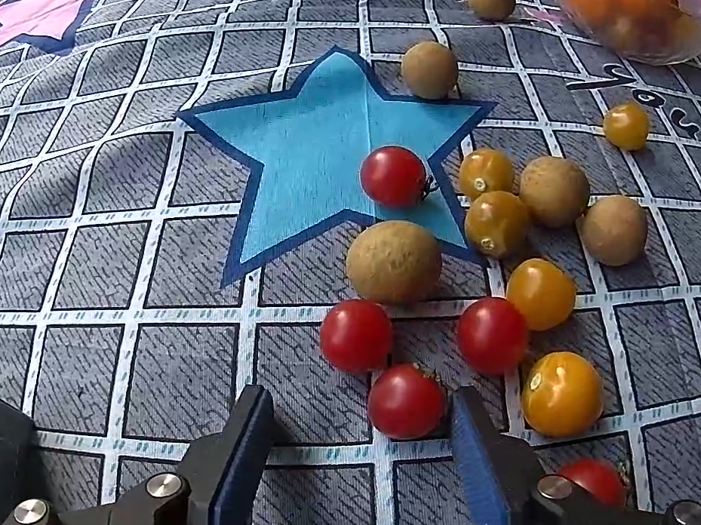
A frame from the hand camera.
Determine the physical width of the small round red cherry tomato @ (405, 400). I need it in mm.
20 mm.
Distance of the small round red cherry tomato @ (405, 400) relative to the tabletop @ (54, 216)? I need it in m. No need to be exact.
0.15 m.
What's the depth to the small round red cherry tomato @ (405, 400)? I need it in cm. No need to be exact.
11 cm.
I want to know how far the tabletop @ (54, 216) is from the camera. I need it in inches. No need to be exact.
6 in.
